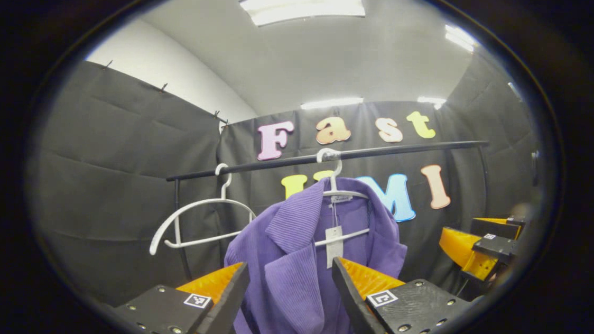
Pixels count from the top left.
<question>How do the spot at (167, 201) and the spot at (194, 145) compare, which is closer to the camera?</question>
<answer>The spot at (167, 201).</answer>
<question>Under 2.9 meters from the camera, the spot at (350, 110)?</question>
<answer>Yes.</answer>
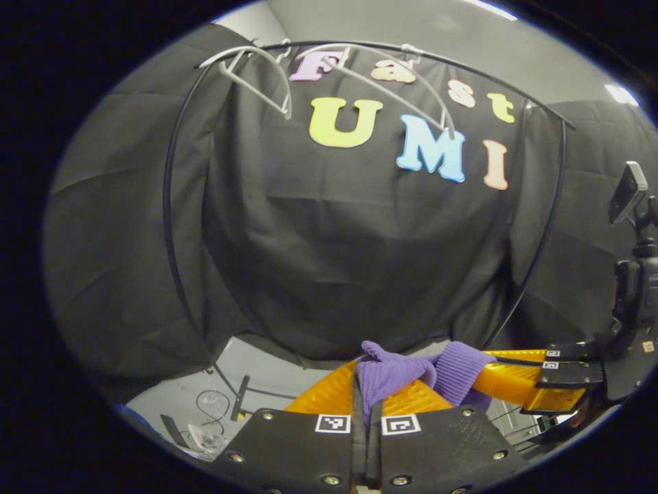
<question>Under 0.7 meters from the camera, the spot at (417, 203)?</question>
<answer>No.</answer>
